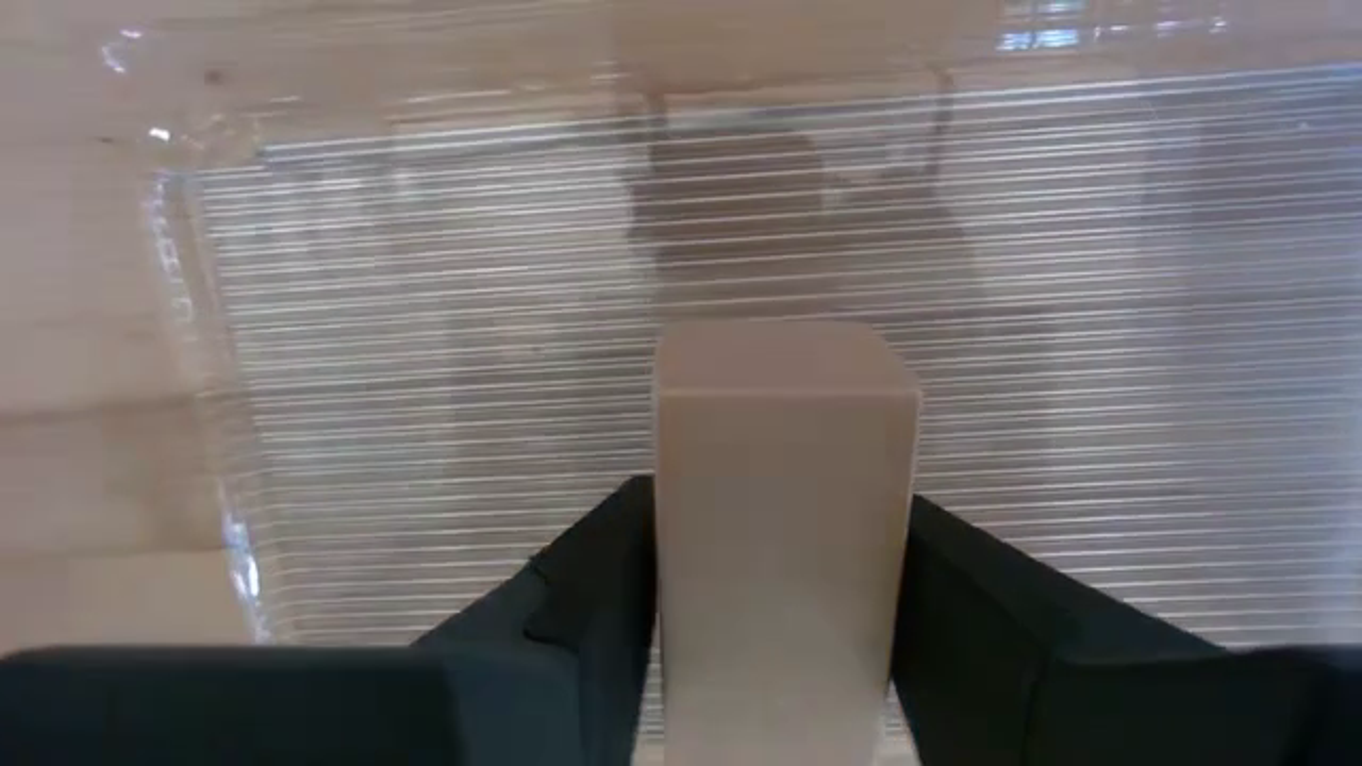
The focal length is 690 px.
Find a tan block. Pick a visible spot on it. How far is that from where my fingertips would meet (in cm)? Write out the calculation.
Where the fingertips would meet: pixel (751, 509), depth ≈ 11.0 cm
Tan block: pixel (788, 394), depth ≈ 7.5 cm
Forward = object depth − fingertip depth = 7.5 − 11.0 = -3.5 cm
Right of the fingertips ≈ 0.1 cm
Down from the fingertips ≈ -1.8 cm
Straight-line distance = √(forward² + right² + down²) = √((-3.5)² + 0.1² + (-1.8)²) = 3.9 cm
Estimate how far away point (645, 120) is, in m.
0.115
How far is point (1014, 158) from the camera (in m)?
0.118
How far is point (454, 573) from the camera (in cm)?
13.5
